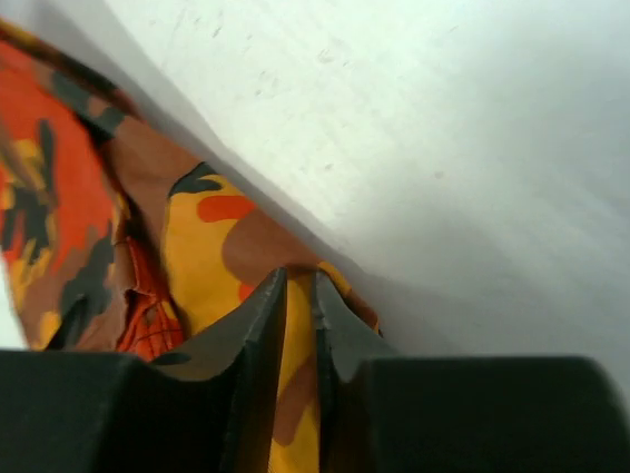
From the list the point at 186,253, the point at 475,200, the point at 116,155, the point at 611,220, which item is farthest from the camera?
the point at 116,155

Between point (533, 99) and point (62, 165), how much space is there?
0.802 ft

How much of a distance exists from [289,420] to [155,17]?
0.210 m

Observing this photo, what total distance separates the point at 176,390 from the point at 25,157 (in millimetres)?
292

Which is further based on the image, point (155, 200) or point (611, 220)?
point (155, 200)

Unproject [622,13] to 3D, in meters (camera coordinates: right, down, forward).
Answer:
(0.071, -0.051, 0.098)

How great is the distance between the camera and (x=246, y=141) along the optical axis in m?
0.184

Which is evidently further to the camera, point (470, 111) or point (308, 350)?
point (308, 350)

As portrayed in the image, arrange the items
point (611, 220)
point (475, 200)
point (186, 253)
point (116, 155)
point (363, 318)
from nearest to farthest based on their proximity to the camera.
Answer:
1. point (611, 220)
2. point (475, 200)
3. point (363, 318)
4. point (186, 253)
5. point (116, 155)

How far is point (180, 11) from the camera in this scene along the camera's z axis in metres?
0.213

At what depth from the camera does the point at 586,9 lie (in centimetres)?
10.3

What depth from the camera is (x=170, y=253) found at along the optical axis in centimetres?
19.2

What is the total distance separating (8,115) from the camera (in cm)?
25.7

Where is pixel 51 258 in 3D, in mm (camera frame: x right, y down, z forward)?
(-173, 15, 285)

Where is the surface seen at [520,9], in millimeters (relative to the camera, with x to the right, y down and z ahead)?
(54, -59, 112)

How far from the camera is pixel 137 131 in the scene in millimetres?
209

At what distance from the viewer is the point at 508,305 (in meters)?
0.117

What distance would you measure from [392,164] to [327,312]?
0.186ft

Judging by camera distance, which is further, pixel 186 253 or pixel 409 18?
pixel 186 253

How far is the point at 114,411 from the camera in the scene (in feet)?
0.105

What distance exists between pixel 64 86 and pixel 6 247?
17.1cm

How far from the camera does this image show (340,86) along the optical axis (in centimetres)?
15.1

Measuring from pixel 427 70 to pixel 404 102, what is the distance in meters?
0.011
